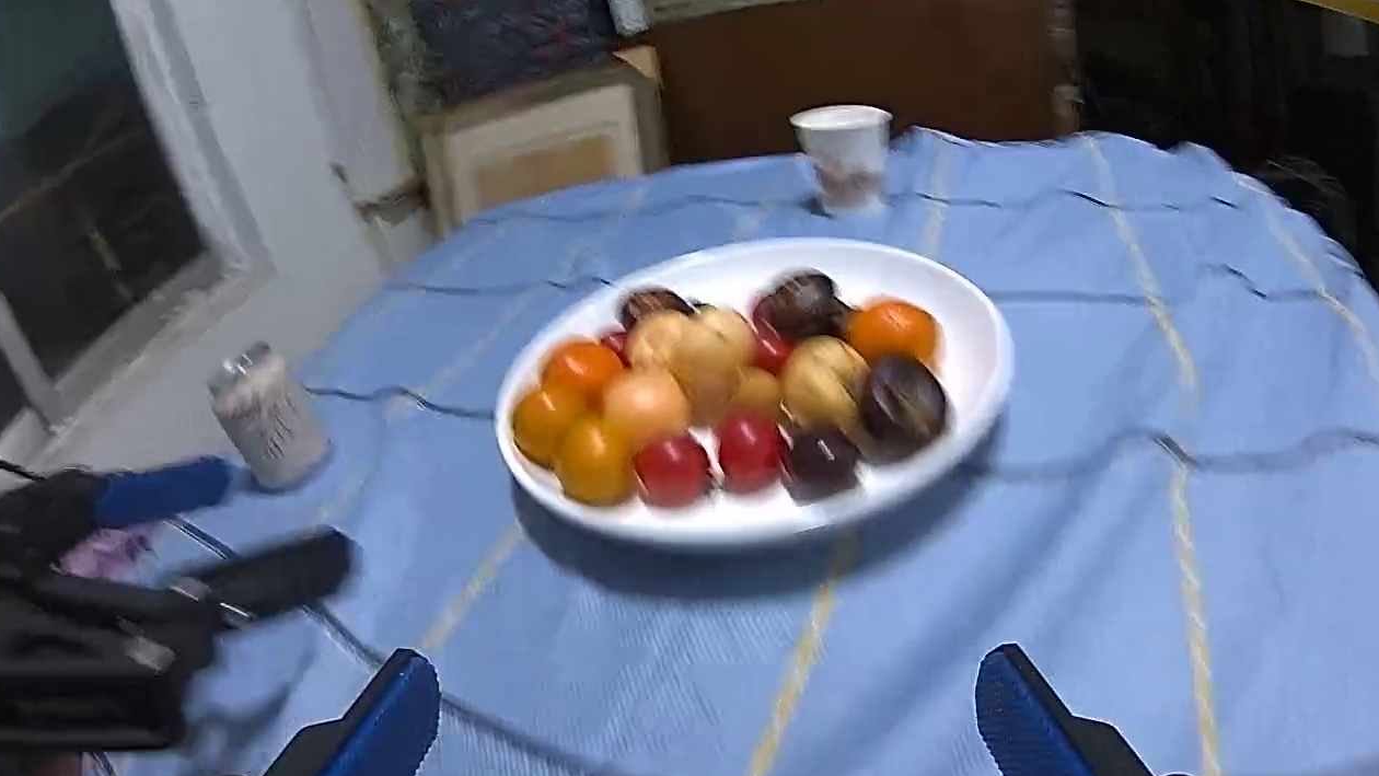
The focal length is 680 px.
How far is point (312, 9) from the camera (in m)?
1.105
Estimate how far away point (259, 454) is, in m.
0.380
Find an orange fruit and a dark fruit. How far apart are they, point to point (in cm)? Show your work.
Orange fruit: at (884, 328), depth ~ 29.9 cm
Dark fruit: at (903, 407), depth ~ 26.9 cm
Difference across the image ~ 3.9 cm
Depth difference = 29.9 - 26.9 = 3.0 cm
Distance = sqrt(difference across the image**2 + depth difference**2) = sqrt(3.9**2 + 3.0**2) = 4.9 cm
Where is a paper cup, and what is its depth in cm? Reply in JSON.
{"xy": [843, 140], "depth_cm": 47.2}
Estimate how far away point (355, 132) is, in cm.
133.5
